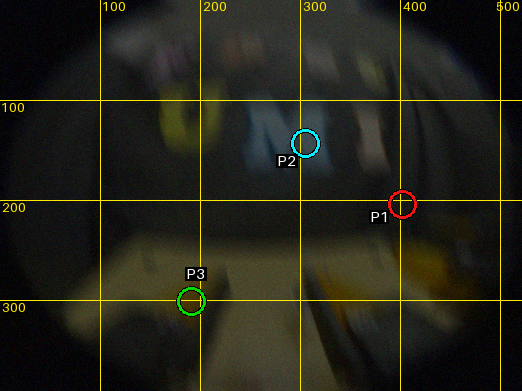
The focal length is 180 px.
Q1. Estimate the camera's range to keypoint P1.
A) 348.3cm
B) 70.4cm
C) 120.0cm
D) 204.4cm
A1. B)

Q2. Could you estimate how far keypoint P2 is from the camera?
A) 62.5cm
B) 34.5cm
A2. A)

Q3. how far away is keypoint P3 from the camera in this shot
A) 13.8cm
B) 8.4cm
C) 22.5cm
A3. B)

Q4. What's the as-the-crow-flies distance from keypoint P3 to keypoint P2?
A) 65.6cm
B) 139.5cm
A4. A)

